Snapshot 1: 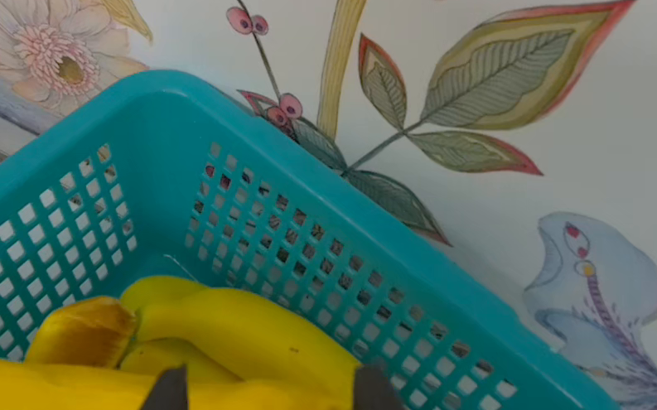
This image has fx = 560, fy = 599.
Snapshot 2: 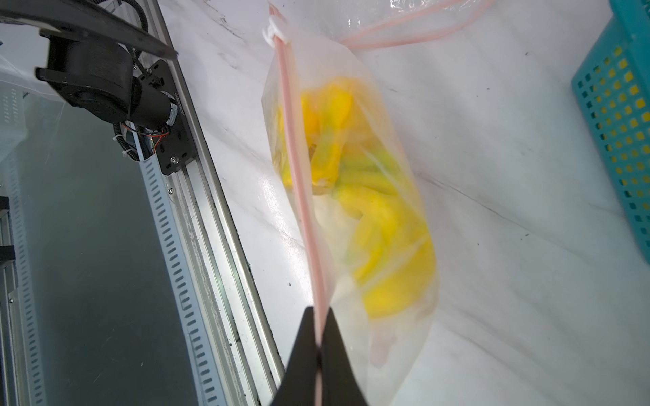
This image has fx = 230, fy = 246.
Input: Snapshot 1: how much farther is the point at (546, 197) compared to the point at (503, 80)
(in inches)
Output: 1.5 in.
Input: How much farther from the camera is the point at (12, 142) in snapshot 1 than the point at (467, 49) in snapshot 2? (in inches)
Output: 3.3 in.
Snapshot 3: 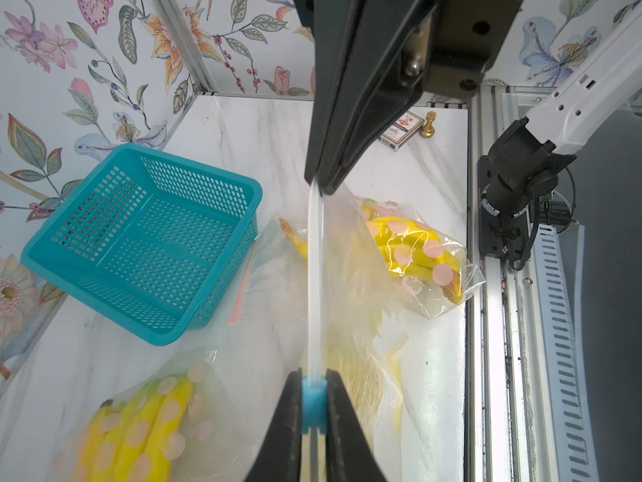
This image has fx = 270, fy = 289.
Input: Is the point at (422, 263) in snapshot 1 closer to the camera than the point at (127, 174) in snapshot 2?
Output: Yes.
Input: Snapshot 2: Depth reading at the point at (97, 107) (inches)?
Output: 11.5 in.
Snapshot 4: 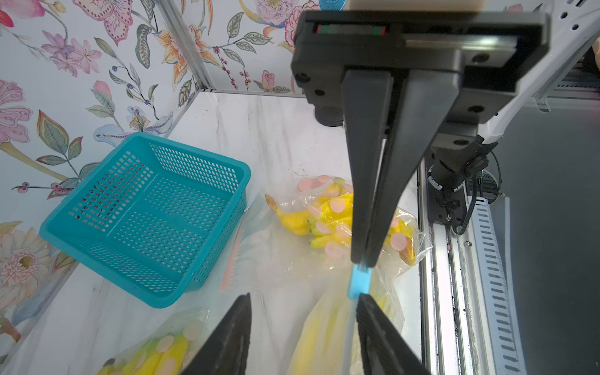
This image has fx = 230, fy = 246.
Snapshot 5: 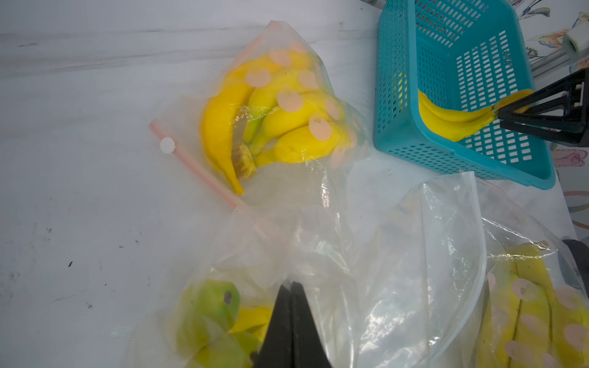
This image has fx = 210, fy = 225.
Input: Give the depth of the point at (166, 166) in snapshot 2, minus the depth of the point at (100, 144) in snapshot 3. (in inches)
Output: -6.8 in.
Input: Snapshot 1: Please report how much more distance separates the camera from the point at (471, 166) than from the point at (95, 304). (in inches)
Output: 1.5 in.
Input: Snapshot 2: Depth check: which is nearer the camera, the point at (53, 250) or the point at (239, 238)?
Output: The point at (239, 238).
